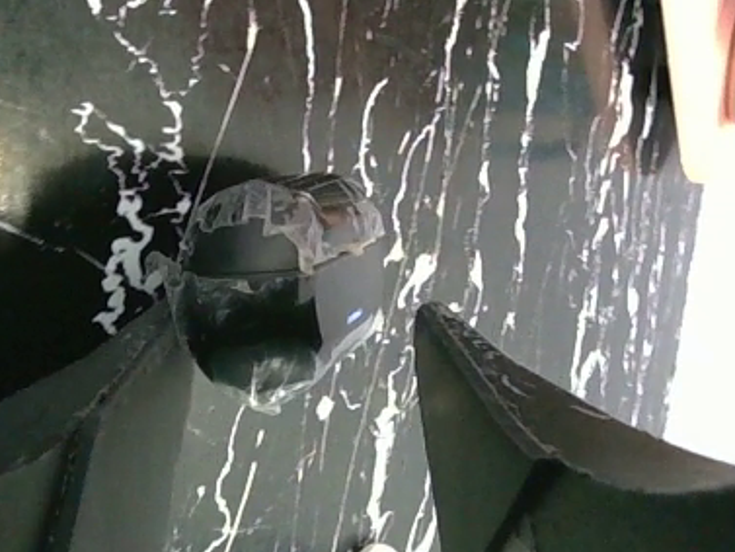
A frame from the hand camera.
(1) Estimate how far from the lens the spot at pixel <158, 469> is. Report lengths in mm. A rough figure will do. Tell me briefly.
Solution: Somewhere near 119 millimeters.
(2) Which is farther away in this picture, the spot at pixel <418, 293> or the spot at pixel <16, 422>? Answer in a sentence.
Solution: The spot at pixel <418, 293> is further away.
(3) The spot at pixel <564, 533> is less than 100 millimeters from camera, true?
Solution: yes
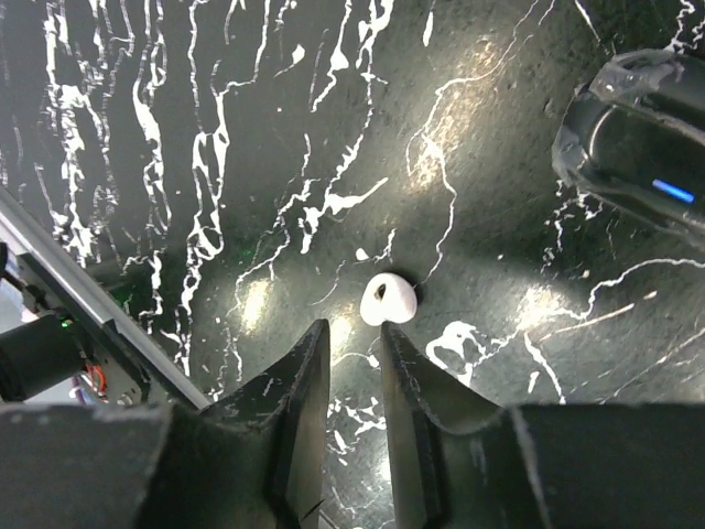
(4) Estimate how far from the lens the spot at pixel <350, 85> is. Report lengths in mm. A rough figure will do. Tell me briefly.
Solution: Somewhere near 173 millimeters.
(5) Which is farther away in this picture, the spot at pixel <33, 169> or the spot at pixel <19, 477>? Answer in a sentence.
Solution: The spot at pixel <33, 169> is further away.
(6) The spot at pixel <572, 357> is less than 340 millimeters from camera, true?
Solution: yes
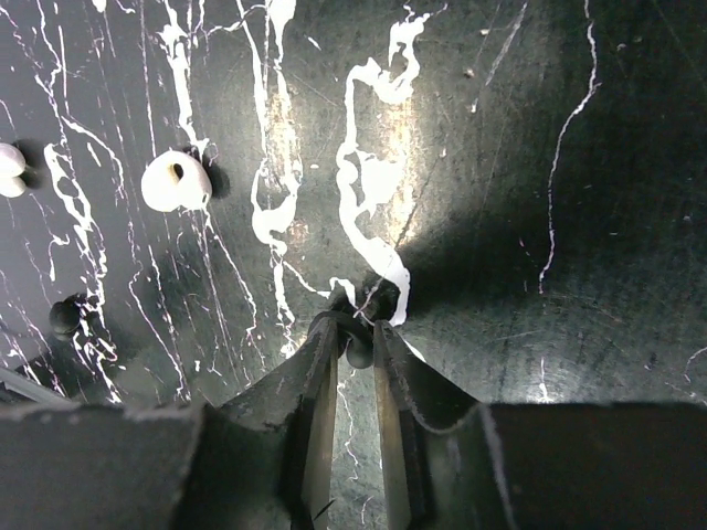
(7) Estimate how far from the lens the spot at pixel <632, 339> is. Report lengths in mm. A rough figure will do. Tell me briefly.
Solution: Somewhere near 119 millimeters.
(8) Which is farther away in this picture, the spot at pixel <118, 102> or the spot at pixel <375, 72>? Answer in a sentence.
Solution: The spot at pixel <118, 102> is further away.
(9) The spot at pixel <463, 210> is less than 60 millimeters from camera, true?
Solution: no
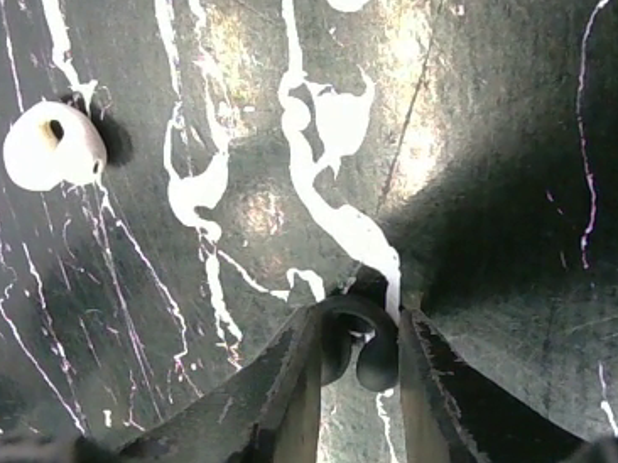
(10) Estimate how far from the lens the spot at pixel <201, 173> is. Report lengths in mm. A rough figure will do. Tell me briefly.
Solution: Somewhere near 168 millimeters.
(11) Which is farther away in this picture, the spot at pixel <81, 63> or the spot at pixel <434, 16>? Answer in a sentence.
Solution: The spot at pixel <81, 63> is further away.
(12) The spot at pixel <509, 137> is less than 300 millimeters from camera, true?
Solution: yes
